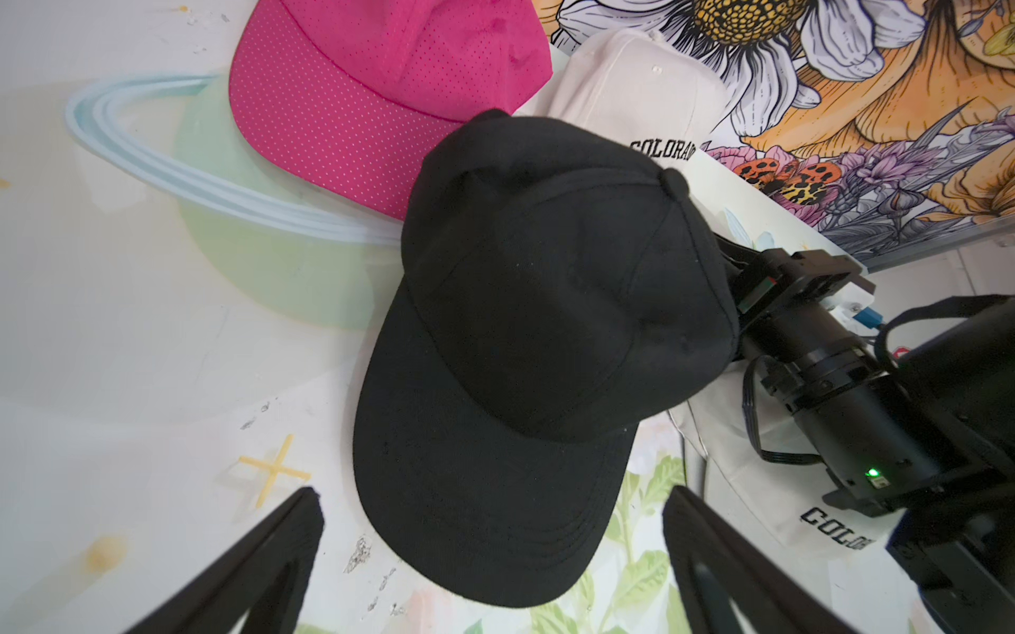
A list of the two items meant to run from right to left was accidentally written left to right. Which item heads that mistaken list, the black cap @ <562, 320> or the pink cap @ <357, 80>?
the pink cap

Scanning the image like a line of Arabic text, which would you come to first, the pink cap @ <357, 80> or the black cap @ <562, 320>?
the black cap

